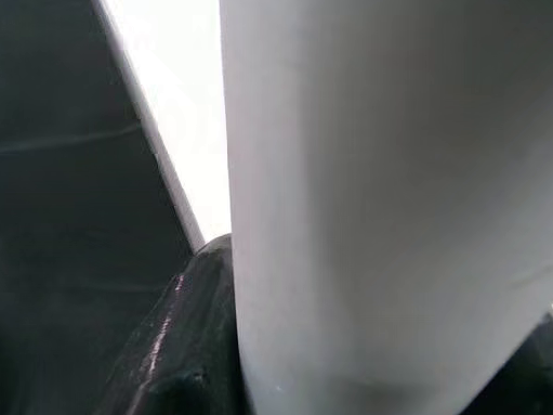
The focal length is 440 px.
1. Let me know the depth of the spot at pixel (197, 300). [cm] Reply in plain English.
The range from the camera to the spot at pixel (197, 300) is 6.4 cm.
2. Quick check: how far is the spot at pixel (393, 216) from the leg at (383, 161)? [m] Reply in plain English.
The leg at (383, 161) lies at a distance from the spot at pixel (393, 216) of about 0.007 m.
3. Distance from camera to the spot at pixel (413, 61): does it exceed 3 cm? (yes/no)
yes
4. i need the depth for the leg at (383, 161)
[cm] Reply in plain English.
From where the picture was taken, the leg at (383, 161) is about 5.0 cm away.
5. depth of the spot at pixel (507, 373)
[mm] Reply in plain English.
Relative to the camera, the spot at pixel (507, 373) sits at a depth of 58 mm.
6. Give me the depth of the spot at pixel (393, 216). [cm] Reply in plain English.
Seen from the camera, the spot at pixel (393, 216) lies at a depth of 5.3 cm.
